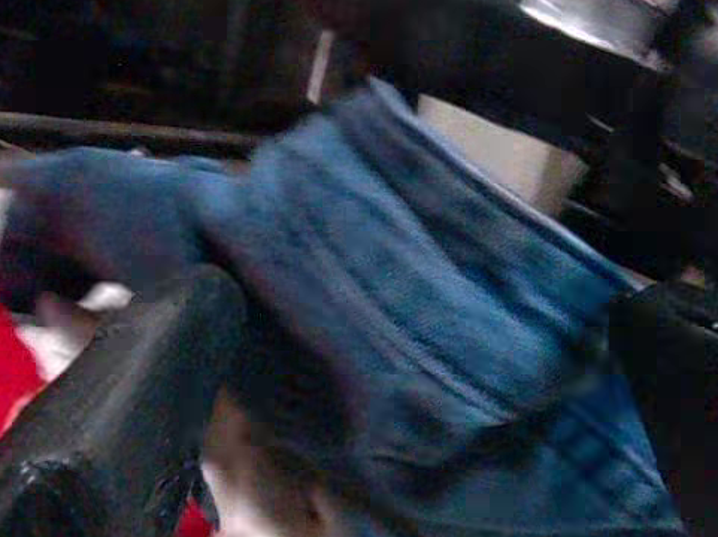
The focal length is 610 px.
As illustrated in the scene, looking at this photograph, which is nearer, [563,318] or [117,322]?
[117,322]

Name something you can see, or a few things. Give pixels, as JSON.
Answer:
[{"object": "denim", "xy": [400, 330]}]

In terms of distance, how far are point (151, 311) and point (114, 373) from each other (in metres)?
0.01

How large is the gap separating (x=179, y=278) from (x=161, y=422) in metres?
0.03

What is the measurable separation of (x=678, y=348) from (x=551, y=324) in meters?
0.03

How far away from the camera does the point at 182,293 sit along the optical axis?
8.7cm

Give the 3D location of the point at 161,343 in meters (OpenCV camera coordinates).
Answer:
(-0.024, 0.009, 0.074)

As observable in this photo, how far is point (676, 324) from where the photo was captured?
81mm

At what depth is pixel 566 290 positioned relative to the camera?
0.358ft

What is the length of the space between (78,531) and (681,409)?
0.07 meters

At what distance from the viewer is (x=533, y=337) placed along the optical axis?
110 mm

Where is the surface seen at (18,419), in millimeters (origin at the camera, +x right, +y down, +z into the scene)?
(-35, 15, 63)

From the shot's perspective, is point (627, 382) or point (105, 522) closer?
point (105, 522)

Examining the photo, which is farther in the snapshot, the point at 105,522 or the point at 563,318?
the point at 563,318

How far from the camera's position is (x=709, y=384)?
0.07m

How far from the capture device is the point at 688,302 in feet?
0.27

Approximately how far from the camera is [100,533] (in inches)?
2.42

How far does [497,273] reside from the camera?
112mm
